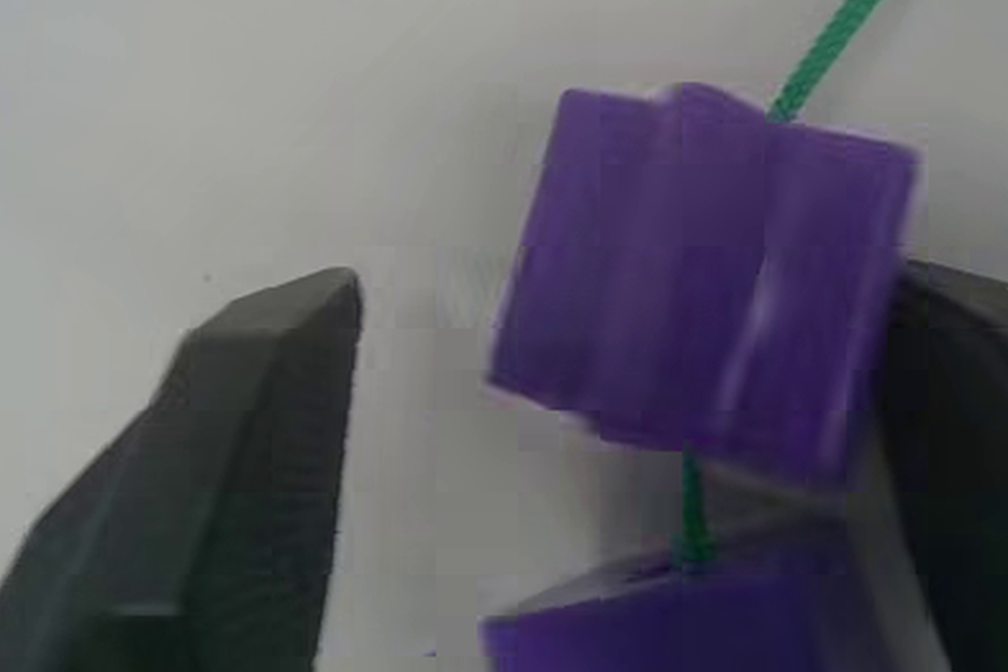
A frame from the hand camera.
Measure the width of the purple cube seen at (709, 262) from the image.
Options: 19.0 cm | 5.6 cm | 10.3 cm | 3.0 cm
=> 3.0 cm
